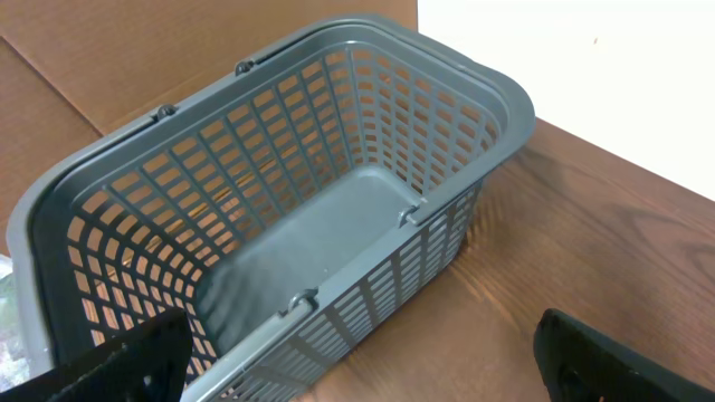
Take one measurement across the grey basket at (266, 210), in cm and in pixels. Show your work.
True span ≈ 42.1 cm
Edges: (30, 360), (520, 88)
Apparent span = √((520 - 30)² + (360 - 88)²) = 560 px
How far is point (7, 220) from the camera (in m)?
0.493
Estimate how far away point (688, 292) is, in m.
0.462
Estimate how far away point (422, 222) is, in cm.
26.6
